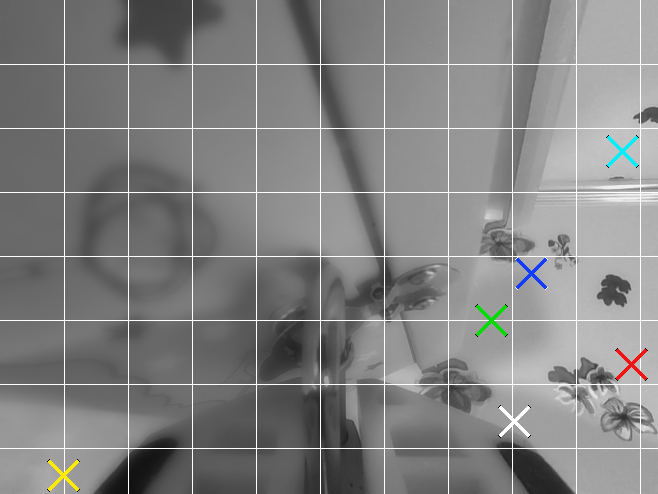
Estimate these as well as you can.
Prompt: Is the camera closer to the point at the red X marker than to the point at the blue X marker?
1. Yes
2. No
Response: 1

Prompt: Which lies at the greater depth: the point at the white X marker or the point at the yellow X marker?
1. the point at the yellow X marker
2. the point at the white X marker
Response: 2

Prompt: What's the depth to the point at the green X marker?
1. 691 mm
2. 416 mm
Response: 1

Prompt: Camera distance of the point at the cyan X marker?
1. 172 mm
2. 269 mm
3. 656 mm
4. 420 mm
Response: 3

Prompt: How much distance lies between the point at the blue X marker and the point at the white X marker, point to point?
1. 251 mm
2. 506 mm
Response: 1

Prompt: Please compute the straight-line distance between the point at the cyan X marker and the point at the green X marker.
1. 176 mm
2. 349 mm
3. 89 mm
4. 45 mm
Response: 2

